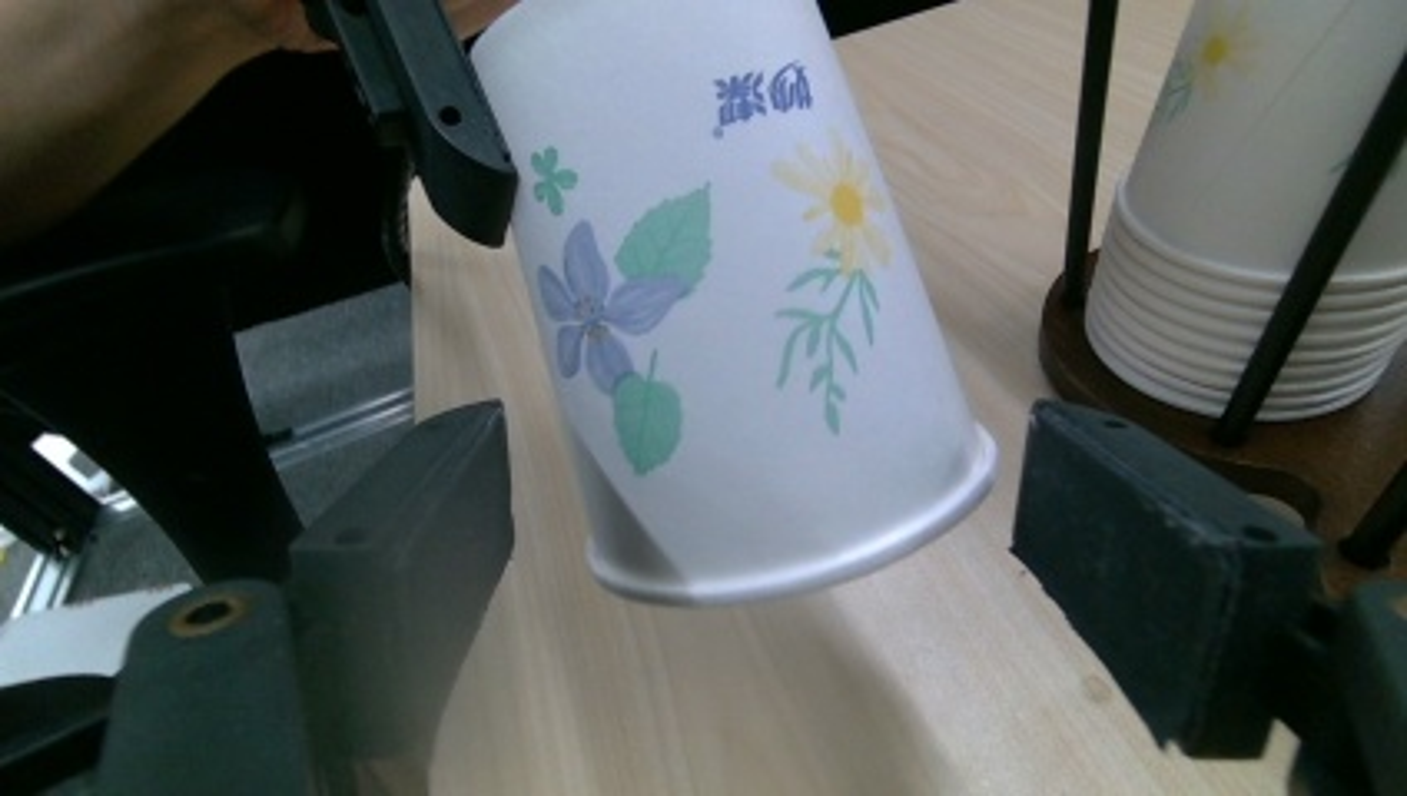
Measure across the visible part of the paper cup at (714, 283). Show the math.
Physical span ≈ 5.7 cm
Edges: (538, 325), (903, 240)
Span in the image = √((903 − 538)² + (325 − 240)²) = 375 px
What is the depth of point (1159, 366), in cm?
19.2
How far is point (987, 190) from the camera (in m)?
0.31
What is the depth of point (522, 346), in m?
0.29
